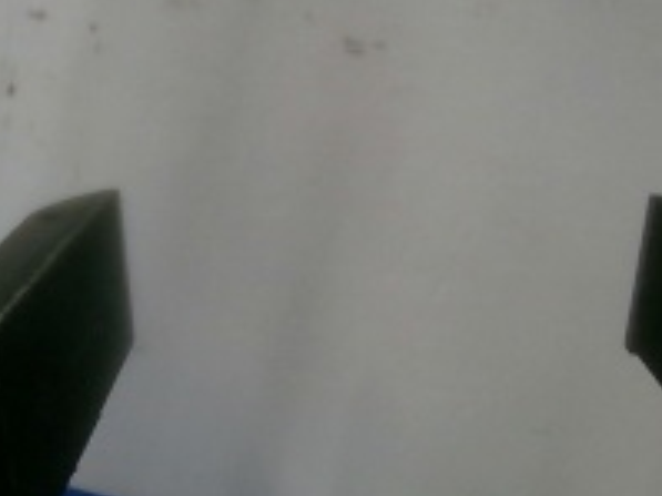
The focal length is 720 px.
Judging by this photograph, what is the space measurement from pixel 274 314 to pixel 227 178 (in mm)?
56

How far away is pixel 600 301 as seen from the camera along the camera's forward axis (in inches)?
11.00

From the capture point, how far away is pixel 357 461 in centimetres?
28.7

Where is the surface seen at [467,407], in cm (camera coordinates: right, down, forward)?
(5.2, 6.1, 28.4)

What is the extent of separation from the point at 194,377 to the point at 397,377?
8.0 cm

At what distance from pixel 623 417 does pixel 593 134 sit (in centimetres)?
10.9

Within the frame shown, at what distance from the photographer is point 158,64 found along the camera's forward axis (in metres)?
0.278

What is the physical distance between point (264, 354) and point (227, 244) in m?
0.045

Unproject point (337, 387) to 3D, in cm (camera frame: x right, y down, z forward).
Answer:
(0.2, 5.4, 28.5)

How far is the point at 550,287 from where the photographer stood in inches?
11.00

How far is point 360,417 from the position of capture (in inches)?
11.24

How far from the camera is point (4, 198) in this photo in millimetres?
284

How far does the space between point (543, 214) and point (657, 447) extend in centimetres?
10.0

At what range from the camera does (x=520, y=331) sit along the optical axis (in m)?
0.281

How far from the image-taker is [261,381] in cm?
28.6

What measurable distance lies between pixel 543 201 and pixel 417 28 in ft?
0.268

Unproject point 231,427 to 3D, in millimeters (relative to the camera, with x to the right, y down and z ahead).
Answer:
(-40, 71, 287)

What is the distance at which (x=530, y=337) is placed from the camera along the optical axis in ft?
0.922
